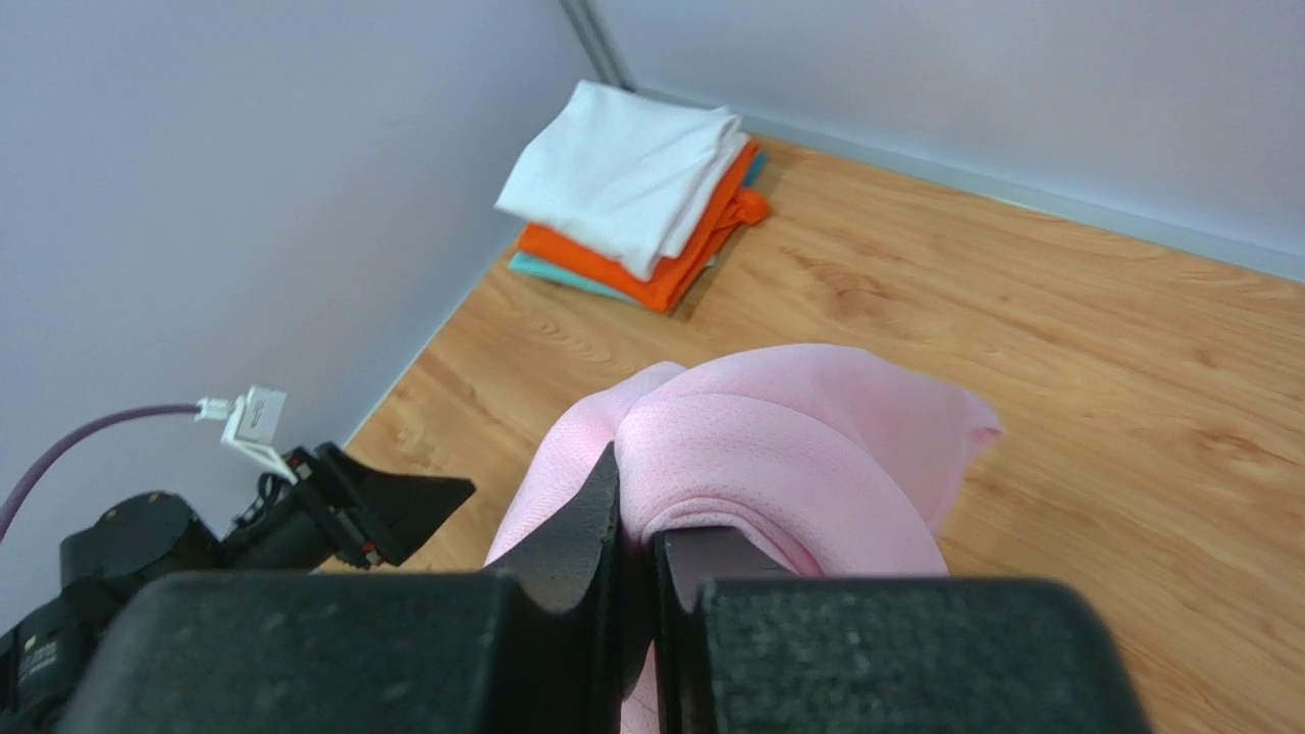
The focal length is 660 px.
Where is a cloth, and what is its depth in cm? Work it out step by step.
Pixel: (614, 176)
Edges: (584, 245), (655, 102)
Apparent span = √((655 - 584)² + (245 - 102)²) = 160 px
Actual span ≈ 17.6 cm
Depth = focal length × actual span / apparent span = 660 × 17.6 / 160 = 72.6 cm
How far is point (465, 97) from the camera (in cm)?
78.7
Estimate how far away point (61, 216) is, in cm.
57.1
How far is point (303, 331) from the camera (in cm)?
76.3
